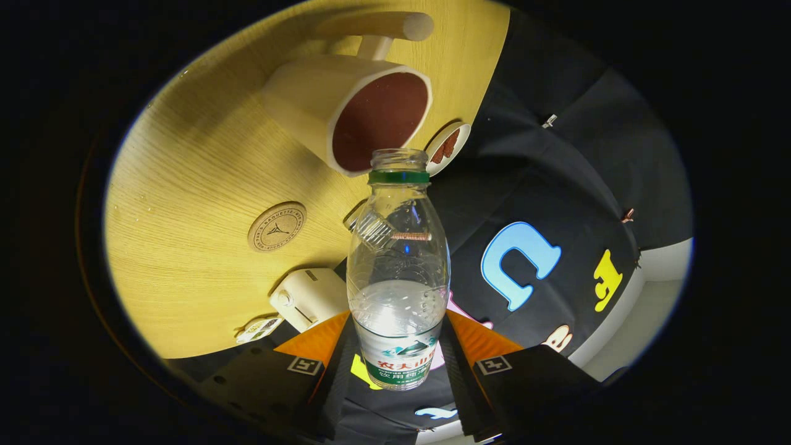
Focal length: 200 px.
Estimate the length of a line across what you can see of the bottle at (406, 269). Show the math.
Actual size ≈ 5.4 cm
Edge pixels: (346, 269), (449, 269)
Size in pixels = 449 - 346 = 103 px
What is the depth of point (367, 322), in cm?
10.1
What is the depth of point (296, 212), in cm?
26.0
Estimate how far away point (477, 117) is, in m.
0.760
